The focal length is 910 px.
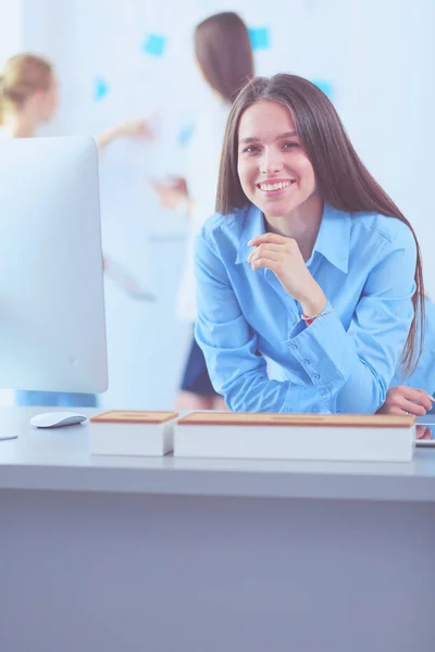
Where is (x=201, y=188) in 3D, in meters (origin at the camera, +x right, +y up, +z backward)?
(-0.06, 0.53, -3.53)

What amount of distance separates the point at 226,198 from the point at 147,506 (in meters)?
0.91

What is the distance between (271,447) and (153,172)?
8.63 feet

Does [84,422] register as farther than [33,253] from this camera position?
Yes

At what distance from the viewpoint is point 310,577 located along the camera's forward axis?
3.82ft

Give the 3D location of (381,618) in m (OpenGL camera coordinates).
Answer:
(0.21, -0.37, -1.14)

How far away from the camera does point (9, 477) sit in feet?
3.84

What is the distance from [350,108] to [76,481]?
267 centimetres

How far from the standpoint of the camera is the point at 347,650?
1.16 metres

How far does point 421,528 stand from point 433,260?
247 centimetres

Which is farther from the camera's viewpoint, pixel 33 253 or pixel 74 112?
pixel 74 112

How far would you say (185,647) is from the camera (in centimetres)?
120

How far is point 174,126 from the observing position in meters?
3.64

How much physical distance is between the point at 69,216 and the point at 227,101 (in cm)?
222

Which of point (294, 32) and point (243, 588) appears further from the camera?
point (294, 32)

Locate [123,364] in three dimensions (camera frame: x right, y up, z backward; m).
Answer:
(-0.39, -0.16, -3.76)

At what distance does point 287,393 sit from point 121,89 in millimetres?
2246

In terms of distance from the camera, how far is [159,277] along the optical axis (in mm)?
3691

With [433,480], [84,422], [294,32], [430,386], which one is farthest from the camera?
[294,32]

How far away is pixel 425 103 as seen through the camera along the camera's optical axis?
3477mm

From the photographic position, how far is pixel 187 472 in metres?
1.11

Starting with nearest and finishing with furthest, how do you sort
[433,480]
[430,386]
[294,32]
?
1. [433,480]
2. [430,386]
3. [294,32]

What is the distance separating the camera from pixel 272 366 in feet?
7.89
